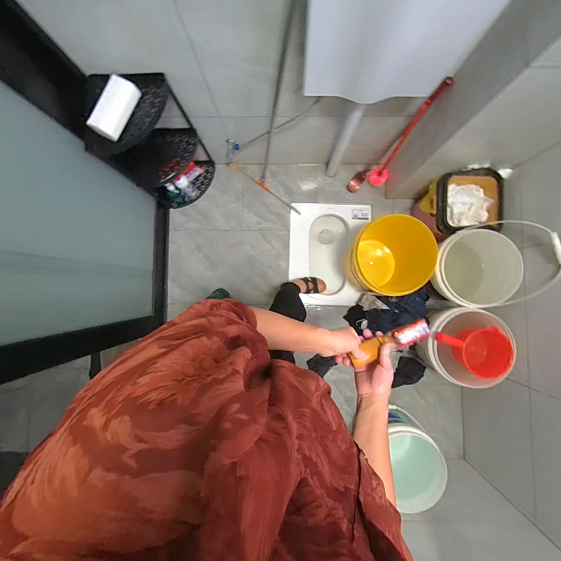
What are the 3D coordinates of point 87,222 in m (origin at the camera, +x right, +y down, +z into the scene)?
(-0.666, -0.202, 0.825)

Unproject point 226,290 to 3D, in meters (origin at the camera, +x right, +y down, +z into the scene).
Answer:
(-0.286, 0.052, 1.270)

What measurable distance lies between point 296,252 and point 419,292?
60.8 cm

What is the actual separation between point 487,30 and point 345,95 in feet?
1.133

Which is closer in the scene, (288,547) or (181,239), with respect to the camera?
(288,547)

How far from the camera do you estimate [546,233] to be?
762 mm

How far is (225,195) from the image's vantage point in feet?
4.181

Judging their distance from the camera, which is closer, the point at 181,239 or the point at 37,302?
the point at 37,302

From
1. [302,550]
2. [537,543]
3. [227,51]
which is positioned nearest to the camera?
[302,550]

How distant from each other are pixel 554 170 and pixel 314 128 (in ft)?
2.835

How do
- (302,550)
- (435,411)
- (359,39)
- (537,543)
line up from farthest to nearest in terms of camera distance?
1. (435,411)
2. (537,543)
3. (359,39)
4. (302,550)

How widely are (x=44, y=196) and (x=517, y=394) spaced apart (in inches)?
67.23

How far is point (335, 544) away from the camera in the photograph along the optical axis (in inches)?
4.70

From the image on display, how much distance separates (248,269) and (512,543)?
4.835 ft

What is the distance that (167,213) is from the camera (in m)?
1.265

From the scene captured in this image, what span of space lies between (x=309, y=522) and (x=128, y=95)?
3.431 ft

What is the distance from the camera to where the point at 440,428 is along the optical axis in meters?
1.176

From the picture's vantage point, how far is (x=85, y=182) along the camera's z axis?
0.790 m

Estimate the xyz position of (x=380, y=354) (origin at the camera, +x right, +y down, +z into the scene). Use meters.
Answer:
(0.210, 0.156, 0.503)

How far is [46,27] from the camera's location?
61.8 centimetres

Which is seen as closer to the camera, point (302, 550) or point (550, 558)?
point (302, 550)

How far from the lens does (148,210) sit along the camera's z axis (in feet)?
3.587

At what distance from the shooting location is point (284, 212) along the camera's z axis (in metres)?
1.275
